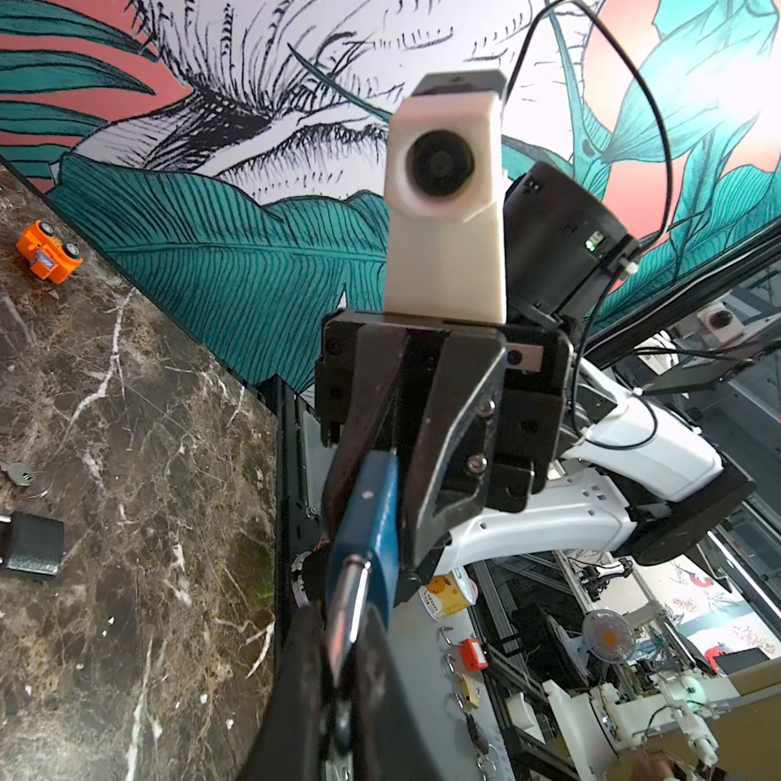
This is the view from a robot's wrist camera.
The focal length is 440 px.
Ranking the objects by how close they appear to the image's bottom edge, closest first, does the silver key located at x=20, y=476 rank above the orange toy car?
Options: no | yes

yes

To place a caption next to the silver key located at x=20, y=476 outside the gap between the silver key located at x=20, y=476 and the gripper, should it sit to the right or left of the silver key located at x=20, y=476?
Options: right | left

left

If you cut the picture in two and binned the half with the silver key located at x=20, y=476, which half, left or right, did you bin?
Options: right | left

left

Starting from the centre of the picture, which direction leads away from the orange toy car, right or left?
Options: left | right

right

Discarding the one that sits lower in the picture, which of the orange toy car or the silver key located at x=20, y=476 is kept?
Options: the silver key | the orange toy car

the orange toy car

